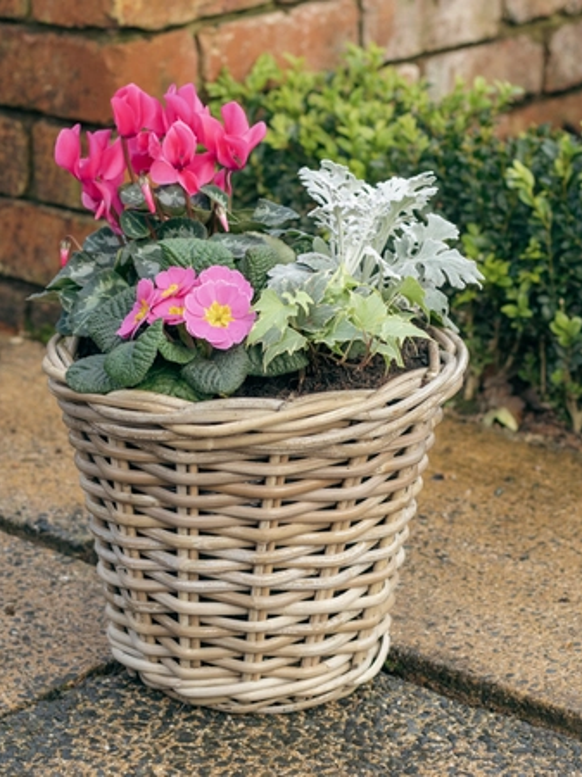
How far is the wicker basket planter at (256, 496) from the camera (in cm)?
161.4
